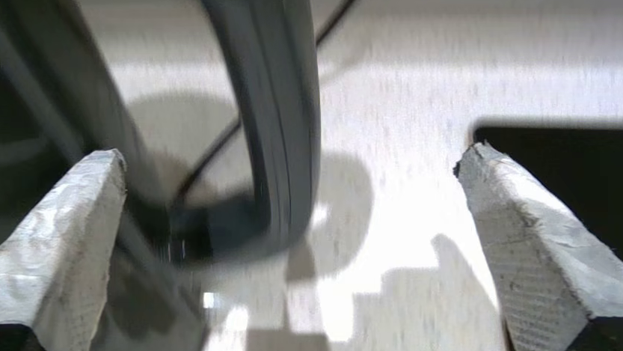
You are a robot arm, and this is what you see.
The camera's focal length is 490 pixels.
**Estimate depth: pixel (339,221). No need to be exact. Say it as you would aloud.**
Three hundred three millimetres.

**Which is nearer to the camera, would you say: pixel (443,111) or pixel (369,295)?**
Pixel (369,295).

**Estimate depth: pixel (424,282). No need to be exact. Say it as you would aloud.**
Two hundred eighty-two millimetres.

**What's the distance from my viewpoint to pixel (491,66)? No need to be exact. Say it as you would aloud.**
Three hundred seventy-one millimetres.

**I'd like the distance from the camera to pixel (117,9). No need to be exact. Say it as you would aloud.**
Three hundred fifty-four millimetres.

